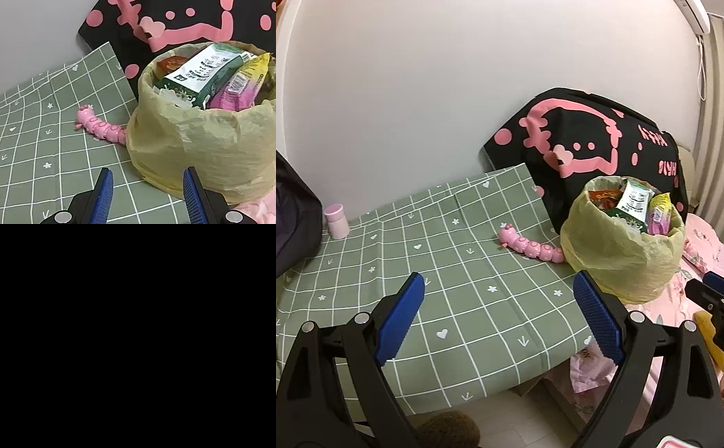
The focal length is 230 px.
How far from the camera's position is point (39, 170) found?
0.344 metres

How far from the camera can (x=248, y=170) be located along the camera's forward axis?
0.231 meters

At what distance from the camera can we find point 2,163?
361 mm

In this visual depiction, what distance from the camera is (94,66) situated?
0.488m

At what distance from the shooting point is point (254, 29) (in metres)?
0.480

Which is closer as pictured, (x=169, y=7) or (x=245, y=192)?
(x=245, y=192)

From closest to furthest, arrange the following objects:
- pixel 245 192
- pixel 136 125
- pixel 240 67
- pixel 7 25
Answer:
1. pixel 245 192
2. pixel 240 67
3. pixel 136 125
4. pixel 7 25

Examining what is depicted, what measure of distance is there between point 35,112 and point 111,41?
0.250m

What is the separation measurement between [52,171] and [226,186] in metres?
0.262

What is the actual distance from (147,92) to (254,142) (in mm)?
143

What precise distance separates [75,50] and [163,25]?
239 mm

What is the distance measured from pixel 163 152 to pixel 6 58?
1.601 feet

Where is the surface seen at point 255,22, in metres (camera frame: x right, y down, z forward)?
(0.286, -0.223, 0.477)

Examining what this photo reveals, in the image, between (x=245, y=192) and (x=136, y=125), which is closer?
(x=245, y=192)

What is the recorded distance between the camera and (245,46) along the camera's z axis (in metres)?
0.352

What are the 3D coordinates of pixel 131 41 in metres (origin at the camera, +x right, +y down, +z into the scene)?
(-0.015, -0.162, 0.507)

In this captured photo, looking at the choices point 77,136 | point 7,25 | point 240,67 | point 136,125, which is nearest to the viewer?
point 240,67

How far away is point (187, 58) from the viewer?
0.337 meters

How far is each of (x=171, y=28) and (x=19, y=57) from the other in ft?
1.264

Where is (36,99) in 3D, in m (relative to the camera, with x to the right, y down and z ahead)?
(-0.250, -0.031, 0.525)

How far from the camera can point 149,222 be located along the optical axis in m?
0.274

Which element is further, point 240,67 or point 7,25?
point 7,25

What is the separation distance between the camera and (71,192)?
30.3cm
